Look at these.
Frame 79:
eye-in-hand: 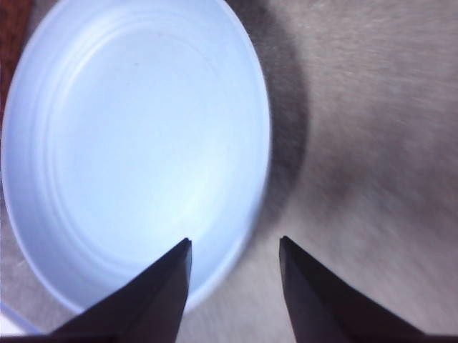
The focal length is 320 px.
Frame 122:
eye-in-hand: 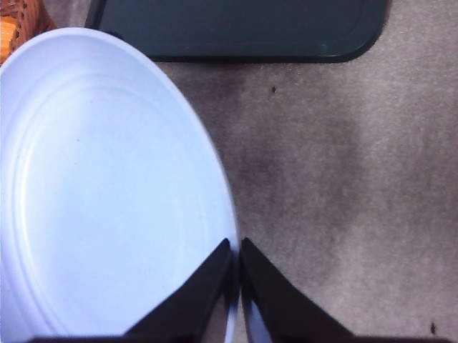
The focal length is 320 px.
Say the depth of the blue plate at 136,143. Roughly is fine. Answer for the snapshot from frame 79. 0.21 metres
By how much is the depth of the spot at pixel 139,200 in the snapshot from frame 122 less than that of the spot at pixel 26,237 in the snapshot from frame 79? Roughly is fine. 0.06 metres
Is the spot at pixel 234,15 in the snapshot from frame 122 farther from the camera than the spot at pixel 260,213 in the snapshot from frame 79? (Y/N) Y
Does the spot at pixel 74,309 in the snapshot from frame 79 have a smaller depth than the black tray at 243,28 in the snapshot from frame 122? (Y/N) Y
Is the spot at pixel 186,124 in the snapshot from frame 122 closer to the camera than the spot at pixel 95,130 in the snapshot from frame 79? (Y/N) Y
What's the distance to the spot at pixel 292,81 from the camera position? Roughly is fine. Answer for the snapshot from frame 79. 0.17 metres
